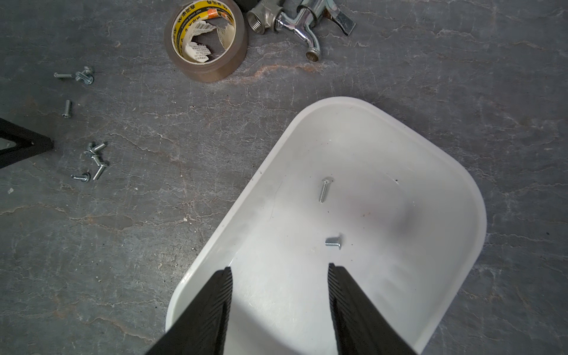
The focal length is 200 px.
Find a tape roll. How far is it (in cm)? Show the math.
Location: (208, 72)
Edge pixels: (164, 41), (247, 41)
Span in the image = 247 - 164 = 83 px
Real span ≈ 10.2 cm
Distance from the camera = focal length * real span / span in the image = 200 * 10.2 / 83 = 24.6 cm
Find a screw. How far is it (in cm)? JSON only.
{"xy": [326, 180], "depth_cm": 21.6}
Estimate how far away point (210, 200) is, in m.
0.23
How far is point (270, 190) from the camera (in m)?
0.21
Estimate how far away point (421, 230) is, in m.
0.19
